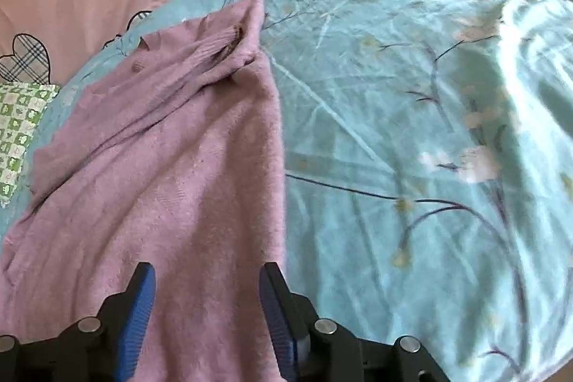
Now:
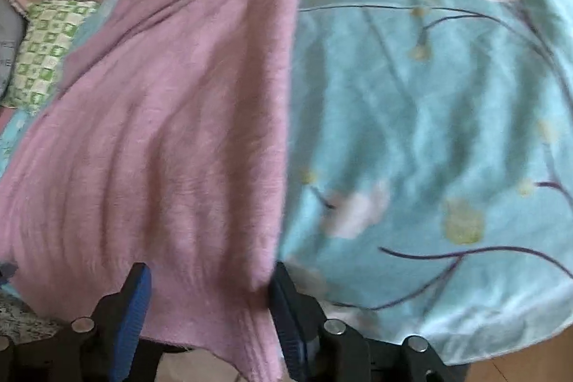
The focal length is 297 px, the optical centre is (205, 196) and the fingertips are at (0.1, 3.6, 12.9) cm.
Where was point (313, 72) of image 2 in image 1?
[307, 269]
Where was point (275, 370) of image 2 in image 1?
out of view
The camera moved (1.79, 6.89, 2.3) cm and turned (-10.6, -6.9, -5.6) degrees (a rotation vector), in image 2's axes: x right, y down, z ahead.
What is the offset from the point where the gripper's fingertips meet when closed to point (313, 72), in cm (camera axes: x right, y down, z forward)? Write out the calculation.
Same point in image 1: (307, 269)
Lens distortion: too large to triangulate
Depth by eye ~ 11.0 cm
Right of the camera ~ 4.5 cm
Down from the camera ~ -5.1 cm
Offset = (right, down, depth) - fingertips = (4.5, -5.1, 11.0) - (0.1, 3.6, 12.9) = (4.4, -8.7, -1.9) cm
Between the fingers? no
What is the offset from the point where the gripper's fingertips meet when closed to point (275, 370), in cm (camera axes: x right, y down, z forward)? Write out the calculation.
Same point in image 1: out of view, so can't triangulate
Depth by eye ~ 11.4 cm
Right of the camera ~ 3.1 cm
Down from the camera ~ 7.8 cm
Offset = (right, down, depth) - fingertips = (3.1, 7.8, 11.4) - (0.1, 3.6, 12.9) = (3.0, 4.2, -1.5) cm
Between the fingers? no
